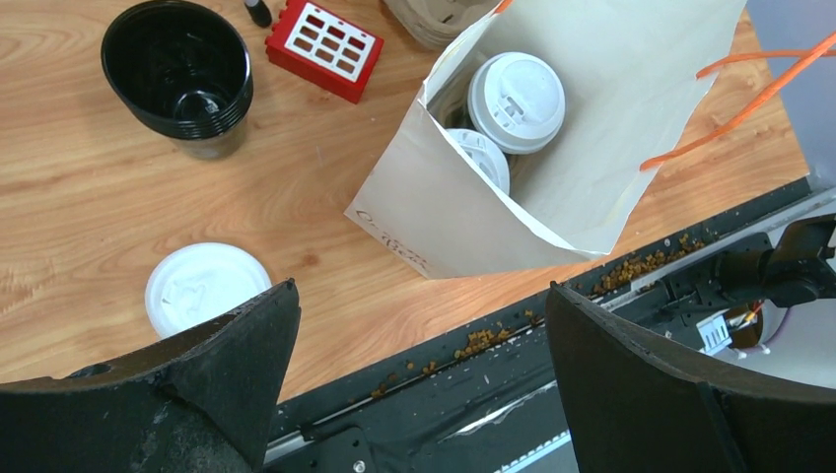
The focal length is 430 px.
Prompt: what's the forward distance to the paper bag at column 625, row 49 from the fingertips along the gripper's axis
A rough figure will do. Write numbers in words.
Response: Twenty-four centimetres

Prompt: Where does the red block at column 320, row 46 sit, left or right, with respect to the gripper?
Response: Left

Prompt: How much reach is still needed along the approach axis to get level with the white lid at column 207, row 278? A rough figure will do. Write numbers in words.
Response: Eleven centimetres

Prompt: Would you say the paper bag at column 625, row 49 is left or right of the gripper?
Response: Right

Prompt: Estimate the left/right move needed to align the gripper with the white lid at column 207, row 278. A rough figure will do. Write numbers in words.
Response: Eighteen centimetres to the left

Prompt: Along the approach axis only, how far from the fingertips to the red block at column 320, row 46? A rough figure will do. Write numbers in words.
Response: Thirty-two centimetres

